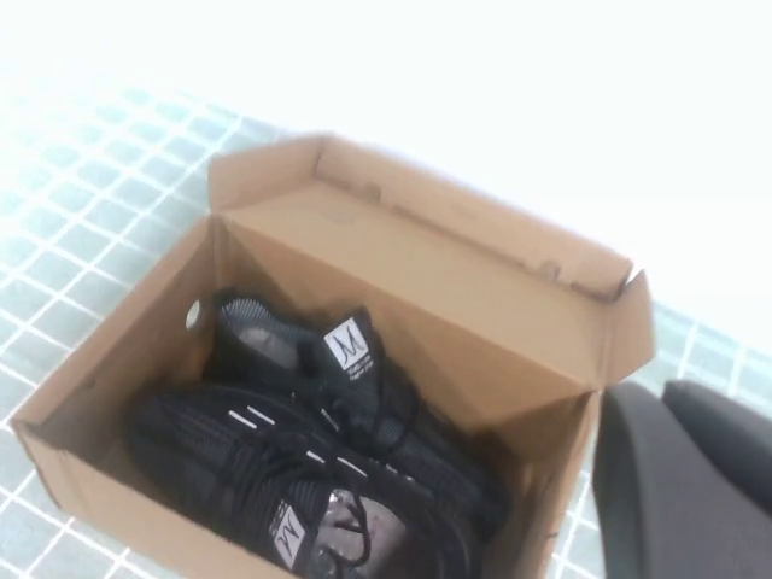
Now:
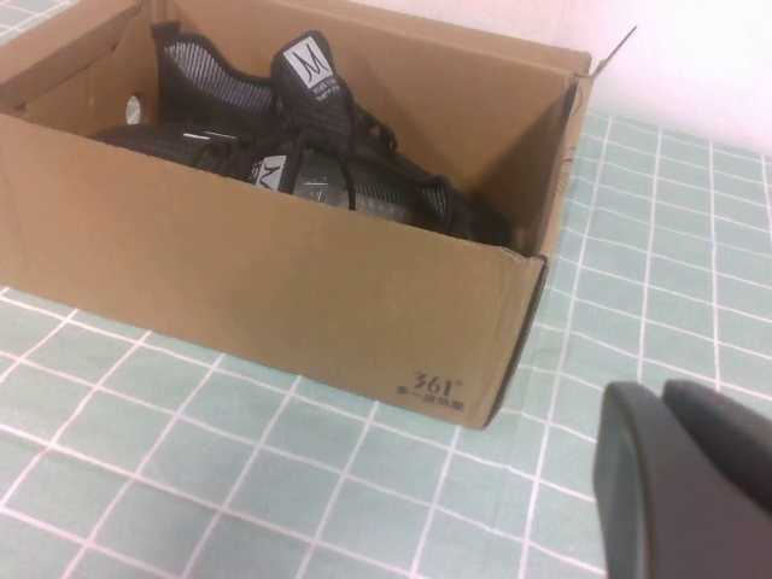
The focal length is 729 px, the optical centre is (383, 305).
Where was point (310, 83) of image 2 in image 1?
[345, 365]
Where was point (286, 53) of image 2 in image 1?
[327, 337]
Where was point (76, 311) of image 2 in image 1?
[128, 551]
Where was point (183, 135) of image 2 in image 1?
[228, 414]
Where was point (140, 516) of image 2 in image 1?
out of view
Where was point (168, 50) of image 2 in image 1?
[224, 309]
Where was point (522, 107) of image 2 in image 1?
[539, 393]
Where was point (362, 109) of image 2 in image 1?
[392, 361]
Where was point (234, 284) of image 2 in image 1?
out of view
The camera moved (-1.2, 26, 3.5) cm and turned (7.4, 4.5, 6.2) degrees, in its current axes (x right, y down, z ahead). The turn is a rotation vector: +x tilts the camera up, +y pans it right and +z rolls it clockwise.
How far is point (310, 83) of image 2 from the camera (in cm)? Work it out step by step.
Match in image 1: (345, 365)
Lens distortion: small
Corrected for the turn = (345, 365) rotated by (-7.4, -4.5, -6.2) degrees = (298, 469)
Shift in y = 469 − 83 = 386 px
Pixels from centre = 469 − 305 = 164 px
Depth = (focal length × move down − pixels from centre × move ahead) ÷ shift = (729 × 26 − 164 × 3.5) ÷ 386 = (18954 − 574) ÷ 386 = 18380 ÷ 386 = 47.6 cm
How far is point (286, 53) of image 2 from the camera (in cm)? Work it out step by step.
Match in image 1: (327, 337)
Lens distortion: small
Corrected for the turn = (327, 337) rotated by (-7.4, -4.5, -6.2) degrees = (277, 442)
Shift in y = 442 − 53 = 389 px
Pixels from centre = 442 − 305 = 137 px
Depth = (focal length × move down − pixels from centre × move ahead) ÷ shift = (729 × 26 − 137 × 3.5) ÷ 389 = (18954 − 479.5) ÷ 389 = 18474.5 ÷ 389 = 47.5 cm
